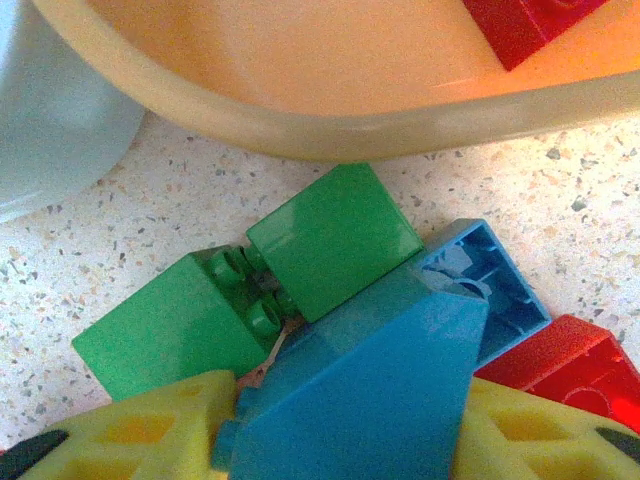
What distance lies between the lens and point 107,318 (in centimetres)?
9.5

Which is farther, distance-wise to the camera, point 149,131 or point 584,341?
point 149,131

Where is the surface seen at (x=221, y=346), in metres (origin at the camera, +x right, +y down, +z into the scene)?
(-0.024, 0.024, 0.093)

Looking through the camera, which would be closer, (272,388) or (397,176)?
(272,388)

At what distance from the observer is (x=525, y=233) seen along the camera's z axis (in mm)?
118

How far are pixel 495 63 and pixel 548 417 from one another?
0.094 metres

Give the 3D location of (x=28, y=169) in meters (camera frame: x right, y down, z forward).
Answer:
(-0.061, -0.015, 0.080)

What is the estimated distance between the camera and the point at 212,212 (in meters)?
0.123

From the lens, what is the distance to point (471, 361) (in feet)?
0.226

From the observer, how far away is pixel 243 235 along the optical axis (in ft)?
0.402

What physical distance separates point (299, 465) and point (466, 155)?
9.5 cm

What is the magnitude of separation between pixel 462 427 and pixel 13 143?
0.308ft

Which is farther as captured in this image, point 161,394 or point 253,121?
point 161,394

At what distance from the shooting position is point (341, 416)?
6.9 centimetres

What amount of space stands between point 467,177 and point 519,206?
0.71 inches

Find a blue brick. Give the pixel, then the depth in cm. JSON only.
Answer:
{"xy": [360, 380], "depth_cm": 6.9}

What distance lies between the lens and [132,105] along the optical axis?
0.104 meters

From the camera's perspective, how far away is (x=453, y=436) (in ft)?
0.224
